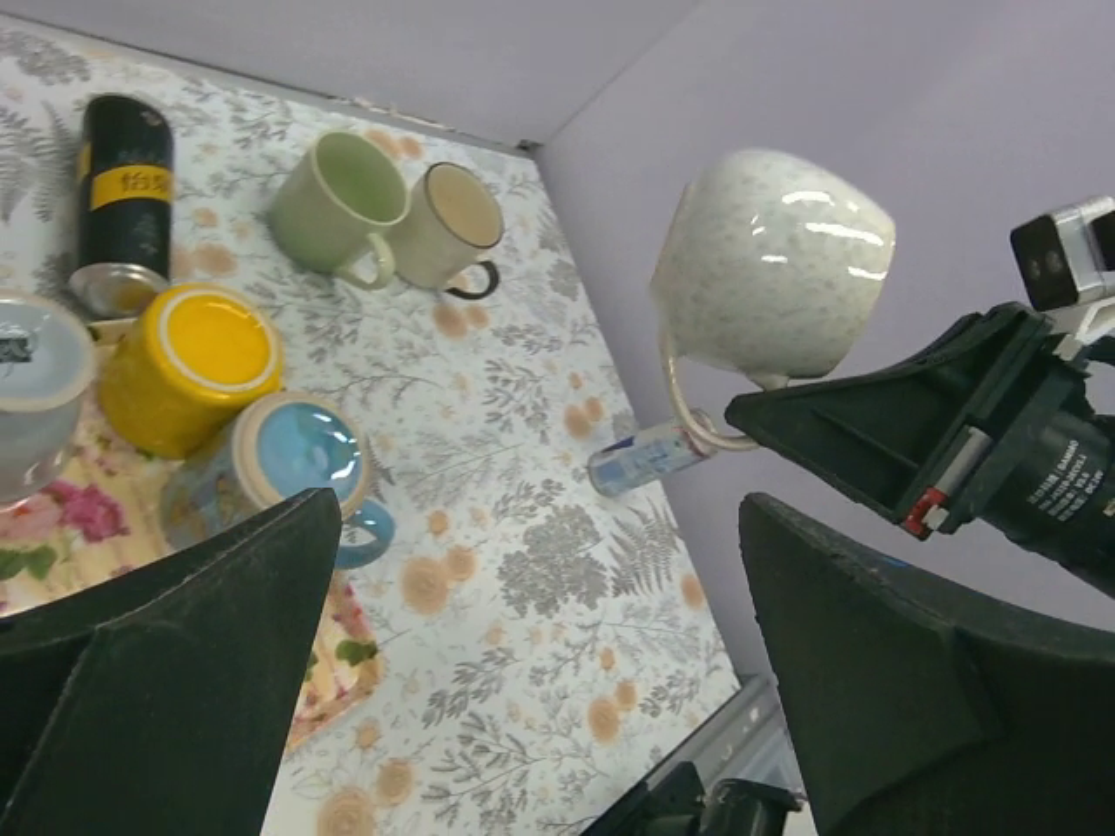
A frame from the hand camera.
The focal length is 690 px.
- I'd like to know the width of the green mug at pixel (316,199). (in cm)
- Approx. 8.9 cm.
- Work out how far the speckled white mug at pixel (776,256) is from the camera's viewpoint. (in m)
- Approx. 0.262 m.
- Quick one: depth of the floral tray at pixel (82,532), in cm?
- Approx. 39.5 cm.
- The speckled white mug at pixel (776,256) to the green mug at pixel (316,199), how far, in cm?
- Approx. 38.5 cm.
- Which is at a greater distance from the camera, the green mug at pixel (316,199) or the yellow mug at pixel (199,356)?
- The green mug.
